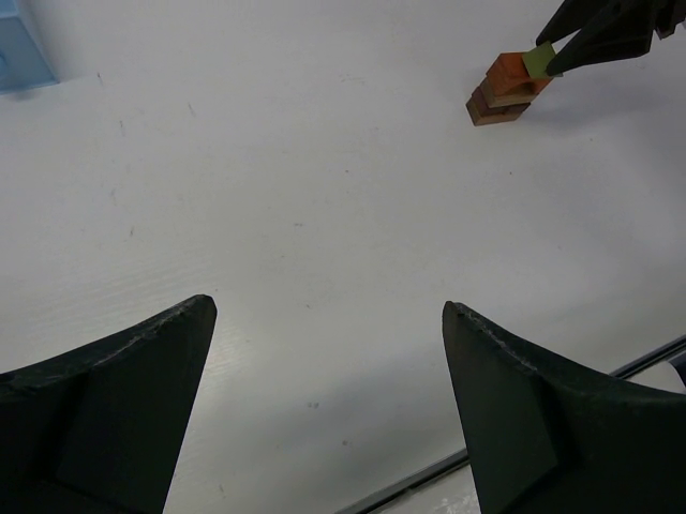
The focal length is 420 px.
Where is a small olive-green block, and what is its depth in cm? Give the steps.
Location: (537, 59)
Opposite edges: (535, 49), (549, 77)
Apparent span = √((549 − 535)² + (77 − 49)²) = 31 px
Real span ≈ 3.2 cm
Depth = focal length × real span / apparent span = 420 × 3.2 / 31 = 43.4 cm
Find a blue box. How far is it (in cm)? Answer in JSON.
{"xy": [25, 69], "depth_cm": 35.4}
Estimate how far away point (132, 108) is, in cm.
38.9
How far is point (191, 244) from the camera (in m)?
0.365
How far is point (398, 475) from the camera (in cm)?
35.0
